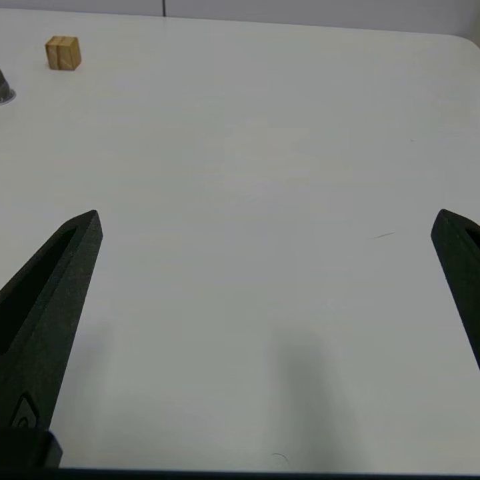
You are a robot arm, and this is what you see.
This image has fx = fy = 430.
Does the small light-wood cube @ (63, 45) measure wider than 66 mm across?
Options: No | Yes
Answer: No
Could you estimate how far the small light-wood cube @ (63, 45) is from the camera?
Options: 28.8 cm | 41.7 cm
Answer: 41.7 cm
